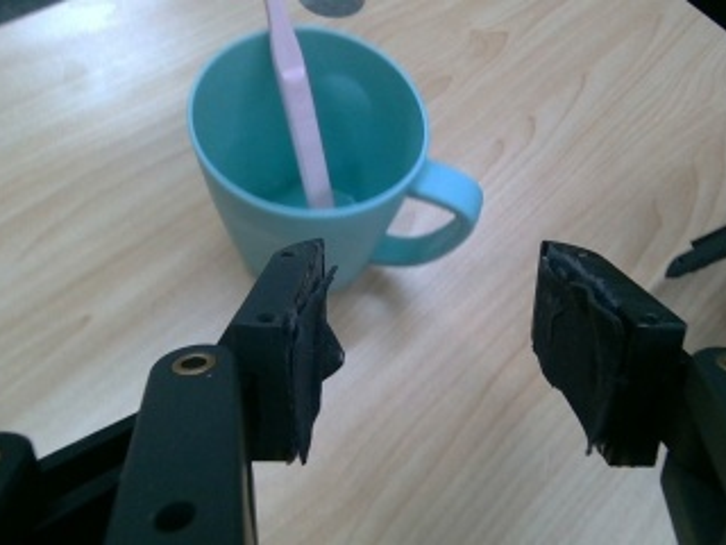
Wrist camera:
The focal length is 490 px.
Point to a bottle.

Not found.

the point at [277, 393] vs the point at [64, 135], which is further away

The point at [64, 135].

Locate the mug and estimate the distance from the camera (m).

[375, 135], 0.23 m

